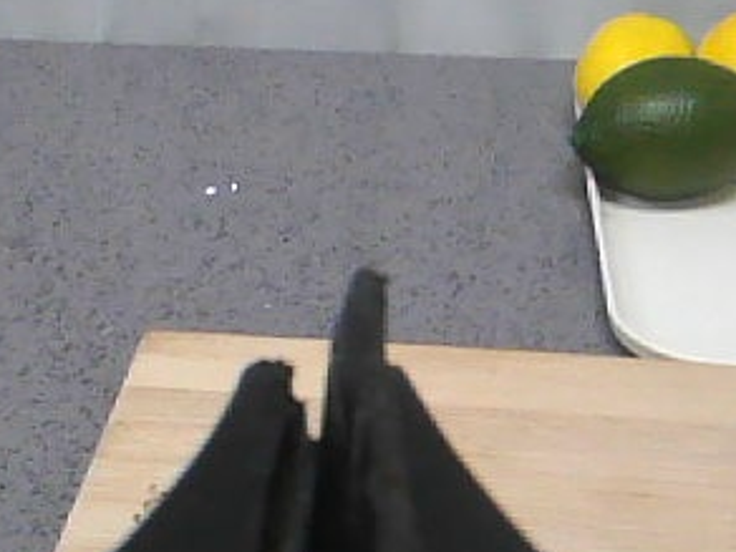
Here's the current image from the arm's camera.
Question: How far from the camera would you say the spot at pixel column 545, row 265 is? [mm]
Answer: 554

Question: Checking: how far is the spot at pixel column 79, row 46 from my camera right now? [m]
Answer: 0.768

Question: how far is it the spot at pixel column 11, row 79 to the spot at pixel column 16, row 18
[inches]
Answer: 2.5

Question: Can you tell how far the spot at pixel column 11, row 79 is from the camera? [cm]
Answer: 72.2

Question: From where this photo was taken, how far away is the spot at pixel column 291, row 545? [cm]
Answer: 10.0

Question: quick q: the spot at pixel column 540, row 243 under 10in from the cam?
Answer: No.

